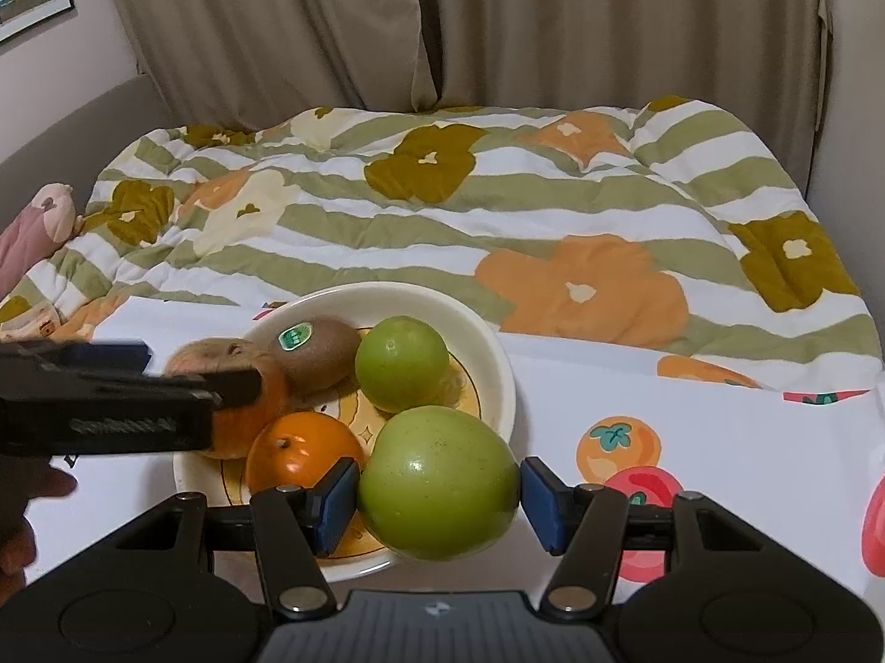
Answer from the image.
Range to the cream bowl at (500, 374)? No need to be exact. 24 cm.
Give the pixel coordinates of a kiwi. (319, 349)
